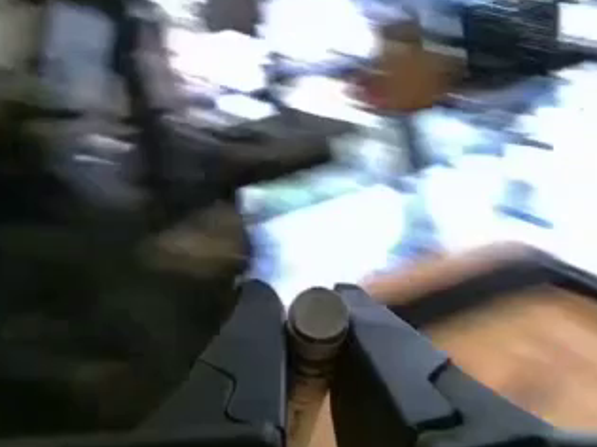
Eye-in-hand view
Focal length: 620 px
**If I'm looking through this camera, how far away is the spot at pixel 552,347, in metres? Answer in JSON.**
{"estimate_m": 0.570}

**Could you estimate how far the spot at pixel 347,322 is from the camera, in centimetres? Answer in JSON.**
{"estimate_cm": 9.0}

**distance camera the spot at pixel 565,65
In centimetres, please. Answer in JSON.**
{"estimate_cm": 244.6}

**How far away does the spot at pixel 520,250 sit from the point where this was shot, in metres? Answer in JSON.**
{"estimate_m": 0.732}

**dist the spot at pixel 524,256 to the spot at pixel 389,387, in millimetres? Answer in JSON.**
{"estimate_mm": 692}

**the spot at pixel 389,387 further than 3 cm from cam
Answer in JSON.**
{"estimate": true}

